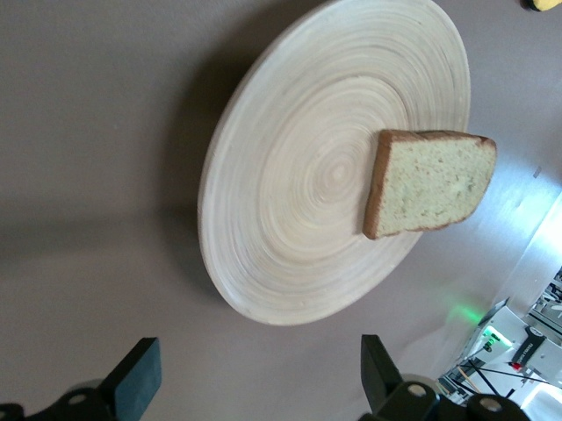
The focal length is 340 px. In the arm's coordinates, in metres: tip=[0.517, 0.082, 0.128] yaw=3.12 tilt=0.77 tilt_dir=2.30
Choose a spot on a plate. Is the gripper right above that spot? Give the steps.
Plate: pixel (362, 67)
Going straight down, the gripper lands at: (170, 211)
Gap right in the image ≈ 0.167 m
Gap up in the image ≈ 0.084 m
Image right, in the arm's axes = (cos(yaw), sin(yaw)) = (cos(3.12), sin(3.12)) = (-1.000, 0.022)
Image up, in the arm's axes = (-sin(yaw), cos(yaw)) = (-0.022, -1.000)
Move = gap right × image right + gap up × image up = 0.167 × (-1.000, 0.022) + 0.084 × (-0.022, -1.000) = (-0.169, -0.080) m
Goal = tip + move = (0.517, 0.082) + (-0.169, -0.080) = (0.348, 0.002) m
Length of the move = √((-0.169)² + (-0.080)²) = 0.187 m
Lined up (within 0.02 m)? 0.187 ≥ 0.02, so no
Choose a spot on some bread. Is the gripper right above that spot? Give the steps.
Bread: pixel (432, 175)
Going straight down, the gripper lands at: (170, 211)
Gap right in the image ≈ 0.253 m
Gap up in the image ≈ -0.028 m, ignoring height (the point only appears above the landing spot because of the viewpoint)
Image right, in the arm's axes = (cos(yaw), sin(yaw)) = (cos(3.12), sin(3.12)) = (-1.000, 0.022)
Image up, in the arm's axes = (-sin(yaw), cos(yaw)) = (-0.022, -1.000)
Move = gap right × image right + gap up × image up = 0.253 × (-1.000, 0.022) + (-0.028) × (-0.022, -1.000) = (-0.252, 0.034) m
Goal = tip + move = (0.517, 0.082) + (-0.252, 0.034) = (0.265, 0.116) m
Length of the move = √((-0.252)² + 0.034²) = 0.254 m
Lined up (within 0.02 m)? 0.254 ≥ 0.02, so no
